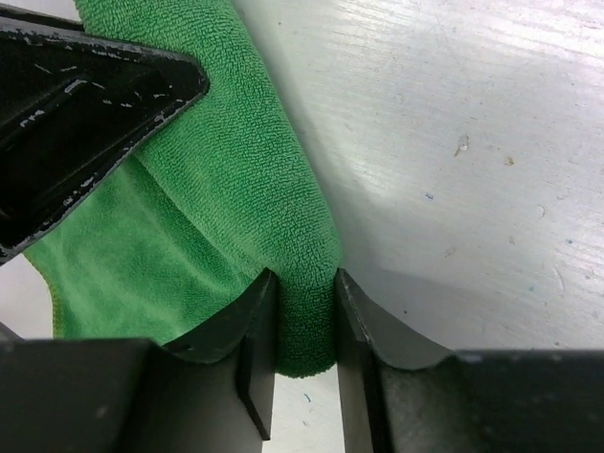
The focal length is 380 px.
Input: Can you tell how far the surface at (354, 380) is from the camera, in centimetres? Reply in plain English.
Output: Its depth is about 8 cm.
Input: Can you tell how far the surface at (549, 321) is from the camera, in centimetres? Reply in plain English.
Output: Its depth is about 13 cm.
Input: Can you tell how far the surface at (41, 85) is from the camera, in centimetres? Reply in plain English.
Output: Its depth is about 10 cm.
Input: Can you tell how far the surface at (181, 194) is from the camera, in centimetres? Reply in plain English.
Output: Its depth is about 14 cm.
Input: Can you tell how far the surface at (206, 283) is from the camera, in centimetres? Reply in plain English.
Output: Its depth is about 18 cm.
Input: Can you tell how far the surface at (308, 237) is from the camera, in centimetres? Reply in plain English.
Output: Its depth is about 13 cm.
